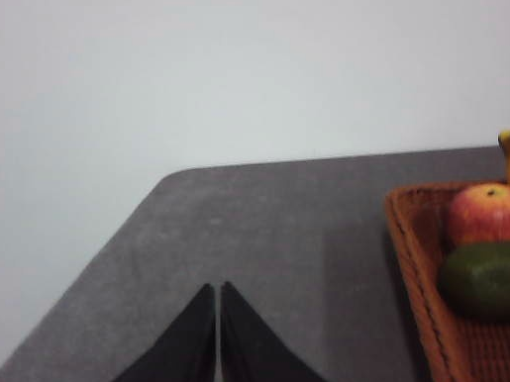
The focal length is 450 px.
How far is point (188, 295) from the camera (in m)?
0.444
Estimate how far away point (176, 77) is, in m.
0.739
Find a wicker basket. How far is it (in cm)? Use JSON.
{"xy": [478, 358], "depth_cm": 30.7}
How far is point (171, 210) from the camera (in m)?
0.657
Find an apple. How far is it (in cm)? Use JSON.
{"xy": [486, 212], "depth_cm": 36.3}
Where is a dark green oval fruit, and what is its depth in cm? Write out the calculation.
Location: (482, 276)
Edges: (482, 242), (482, 319)
Size in the image = 319 − 242 = 77 px
Physical size ≈ 5.5 cm
Depth = focal length × physical size ÷ size in the image = 450 × 5.5 ÷ 77 = 32.1 cm
